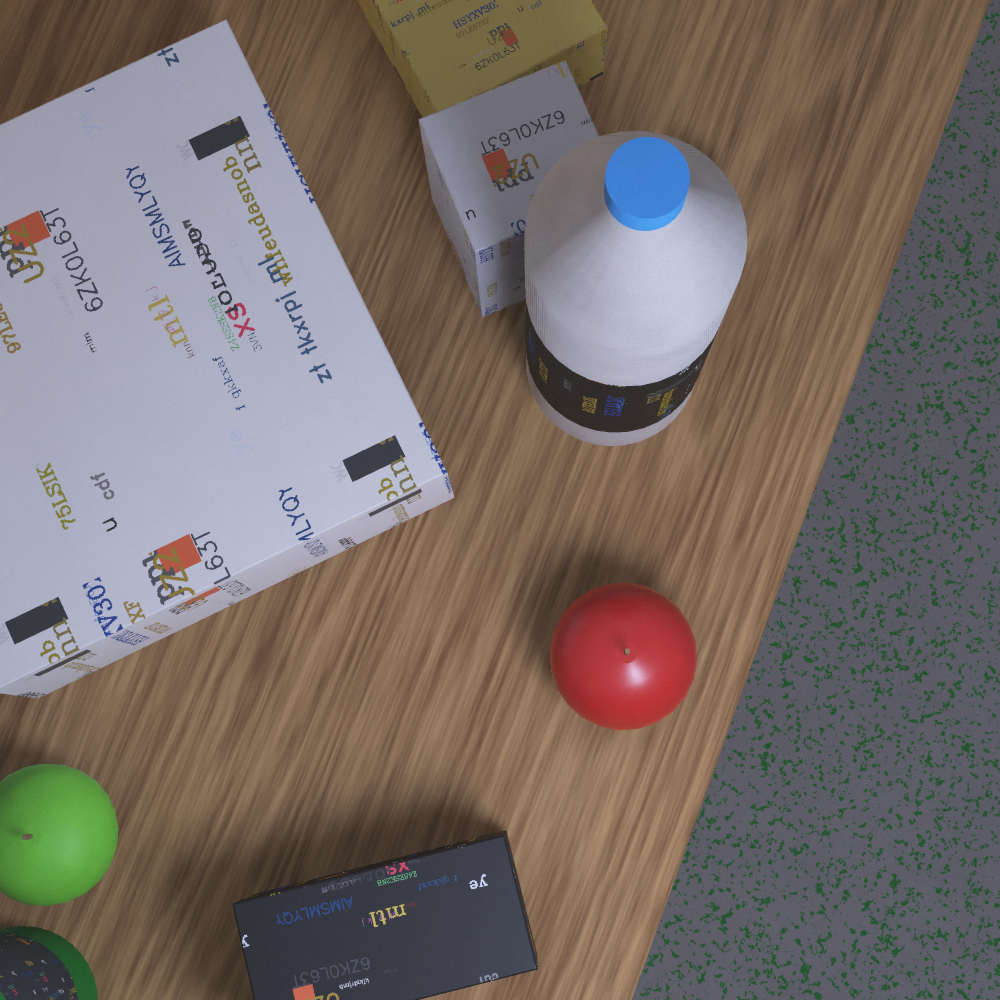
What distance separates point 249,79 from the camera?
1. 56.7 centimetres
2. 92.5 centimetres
2. 92.5 centimetres
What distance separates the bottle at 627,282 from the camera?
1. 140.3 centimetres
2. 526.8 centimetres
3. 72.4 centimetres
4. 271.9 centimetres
3. 72.4 centimetres
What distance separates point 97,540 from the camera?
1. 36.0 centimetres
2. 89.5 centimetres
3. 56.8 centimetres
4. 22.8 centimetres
2. 89.5 centimetres
